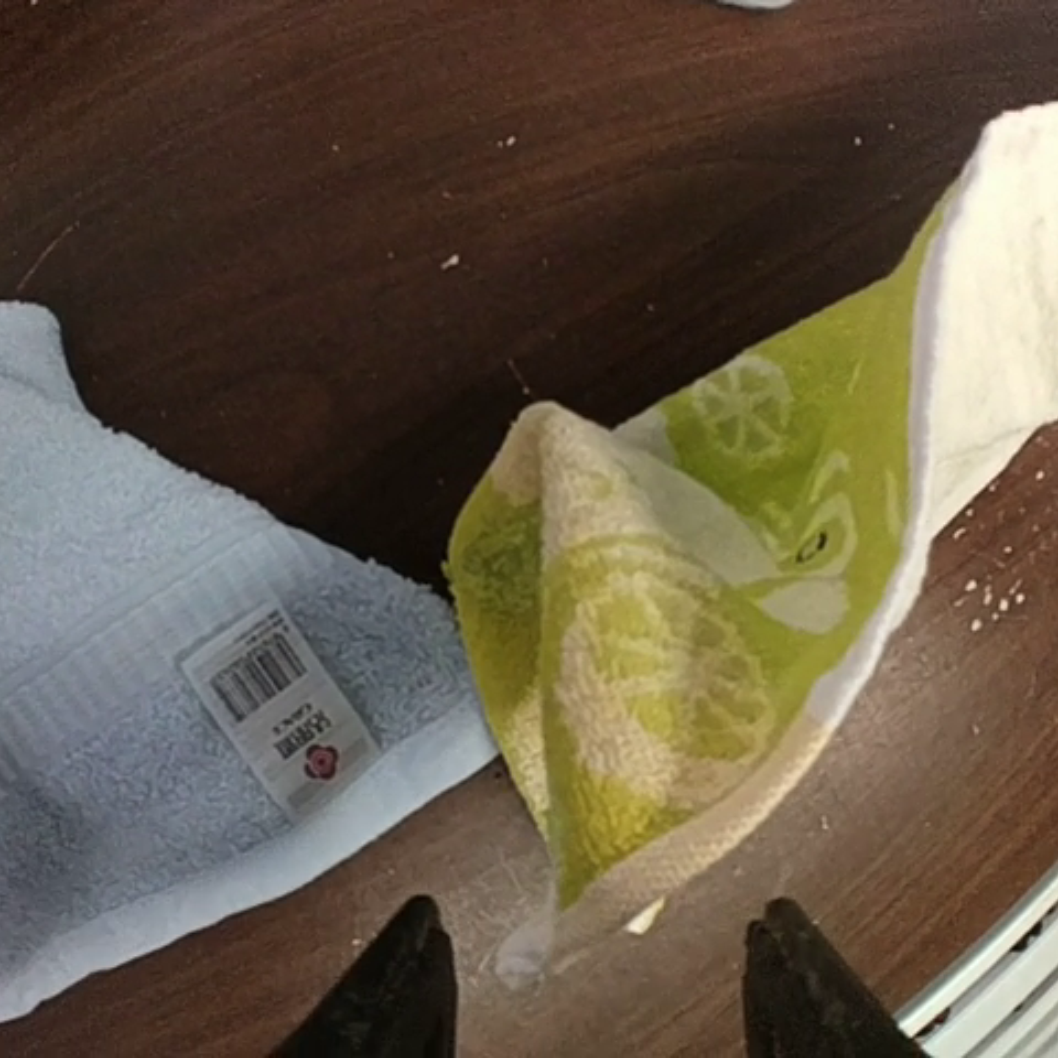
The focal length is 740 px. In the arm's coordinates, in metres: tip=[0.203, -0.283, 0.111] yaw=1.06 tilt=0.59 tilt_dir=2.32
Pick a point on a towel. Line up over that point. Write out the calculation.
Towel: pixel (148, 704)
Going straight down, the gripper lands at: (599, 934)
Error right in the picture: about -0.093 m
Error up in the picture: about 0.023 m
Picture right, in the arm's axes = (cos(yaw), sin(yaw)) = (cos(1.06), sin(1.06)) = (0.489, 0.872)
Picture up, in the arm's axes = (-sin(yaw), cos(yaw)) = (-0.872, 0.489)
Move = error right * picture right + error up * picture up = -0.093 * (0.489, 0.872) + 0.023 * (-0.872, 0.489) = (-0.066, -0.070) m
Goal = tip + move = (0.203, -0.283) + (-0.066, -0.070) = (0.137, -0.353) m
Length of the move = sqrt((-0.066)^2 + (-0.070)^2) = 0.096 m
Lined up to begin with (within 0.02 m)? 0.096 >= 0.02, so no
